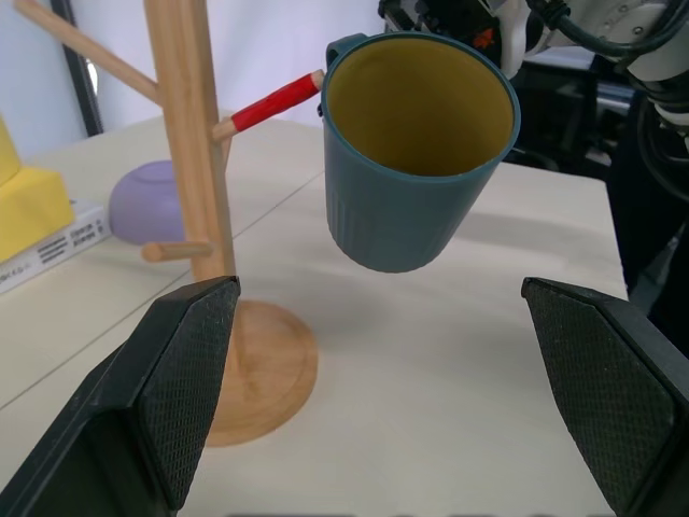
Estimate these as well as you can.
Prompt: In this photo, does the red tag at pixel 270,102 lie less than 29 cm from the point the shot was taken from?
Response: yes

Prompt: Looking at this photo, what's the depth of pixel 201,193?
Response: around 21 cm

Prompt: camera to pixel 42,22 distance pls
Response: around 18 cm

